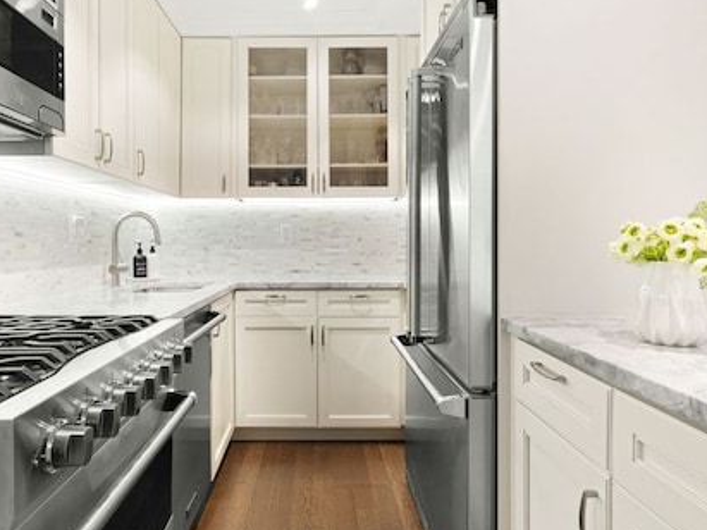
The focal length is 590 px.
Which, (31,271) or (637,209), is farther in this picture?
(31,271)

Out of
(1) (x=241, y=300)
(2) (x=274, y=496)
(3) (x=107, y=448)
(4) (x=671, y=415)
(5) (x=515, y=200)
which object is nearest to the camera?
(4) (x=671, y=415)

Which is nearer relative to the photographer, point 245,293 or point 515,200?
point 515,200

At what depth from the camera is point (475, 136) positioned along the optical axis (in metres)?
1.61

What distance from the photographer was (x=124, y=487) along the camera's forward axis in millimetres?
1116

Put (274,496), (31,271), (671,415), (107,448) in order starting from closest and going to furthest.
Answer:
(671,415), (107,448), (31,271), (274,496)

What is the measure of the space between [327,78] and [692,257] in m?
2.73

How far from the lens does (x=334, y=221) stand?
3.90 metres

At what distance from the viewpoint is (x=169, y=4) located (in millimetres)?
3095

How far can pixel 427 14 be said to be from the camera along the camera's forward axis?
9.19ft

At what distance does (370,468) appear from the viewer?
10.0 feet

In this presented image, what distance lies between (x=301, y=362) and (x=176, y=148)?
4.82 ft

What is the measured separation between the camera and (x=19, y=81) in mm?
1381

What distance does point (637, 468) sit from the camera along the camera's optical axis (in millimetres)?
1014

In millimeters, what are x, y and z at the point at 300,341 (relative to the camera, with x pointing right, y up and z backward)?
(-313, -437, -3365)

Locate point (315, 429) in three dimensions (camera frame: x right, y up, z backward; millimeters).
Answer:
(-228, -952, -3432)

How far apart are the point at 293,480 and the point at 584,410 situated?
1974 mm

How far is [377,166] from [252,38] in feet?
3.64

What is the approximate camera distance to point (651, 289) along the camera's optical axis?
4.18 ft

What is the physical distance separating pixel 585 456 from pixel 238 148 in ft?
9.42

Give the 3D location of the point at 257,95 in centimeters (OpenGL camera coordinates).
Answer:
(-61, 107, -361)

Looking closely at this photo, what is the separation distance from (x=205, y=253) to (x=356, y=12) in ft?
5.85

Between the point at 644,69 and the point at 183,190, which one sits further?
the point at 183,190
